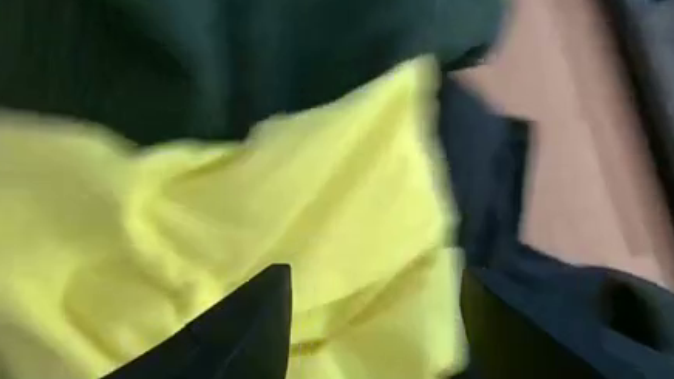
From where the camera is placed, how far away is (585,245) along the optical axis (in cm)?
37.0

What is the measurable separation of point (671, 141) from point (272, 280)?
1.417 ft

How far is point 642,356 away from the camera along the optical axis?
66 millimetres

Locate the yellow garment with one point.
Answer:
(245, 217)

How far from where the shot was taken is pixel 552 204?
0.373 m

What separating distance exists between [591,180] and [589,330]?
0.358 metres

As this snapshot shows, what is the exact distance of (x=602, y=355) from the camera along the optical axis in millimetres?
66

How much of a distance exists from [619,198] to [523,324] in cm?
37.0

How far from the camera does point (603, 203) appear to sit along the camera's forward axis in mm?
388

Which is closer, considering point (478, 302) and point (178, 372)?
point (178, 372)

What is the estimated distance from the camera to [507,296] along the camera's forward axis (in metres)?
0.087

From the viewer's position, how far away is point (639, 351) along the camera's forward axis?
6.7 centimetres

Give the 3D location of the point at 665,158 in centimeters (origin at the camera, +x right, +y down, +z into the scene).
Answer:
(27.1, -2.5, 41.0)

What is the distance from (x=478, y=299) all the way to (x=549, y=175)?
317 millimetres

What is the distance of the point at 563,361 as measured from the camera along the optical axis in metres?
0.068

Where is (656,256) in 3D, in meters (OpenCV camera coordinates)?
(0.249, 0.052, 0.387)
